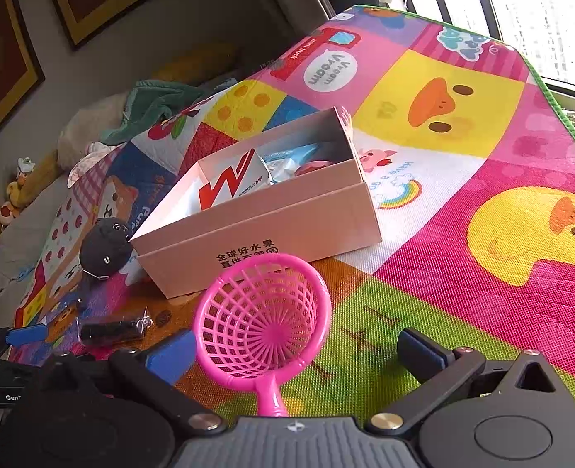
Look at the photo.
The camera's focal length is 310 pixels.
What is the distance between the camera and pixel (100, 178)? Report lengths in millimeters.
The camera is 571 millimeters from pixel (100, 178).
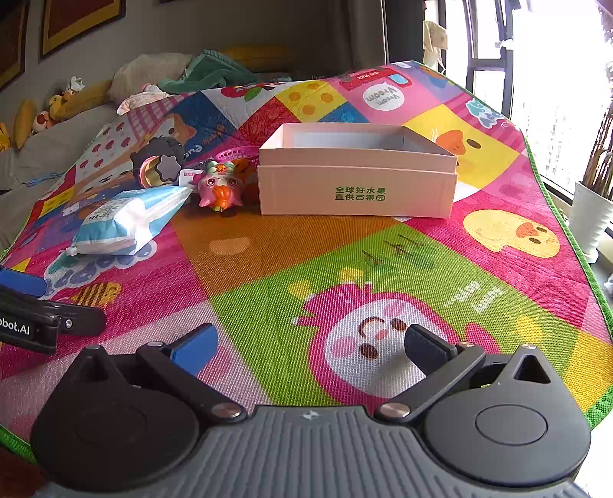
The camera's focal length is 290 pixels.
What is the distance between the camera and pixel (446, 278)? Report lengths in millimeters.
The camera is 200 millimeters from pixel (446, 278).
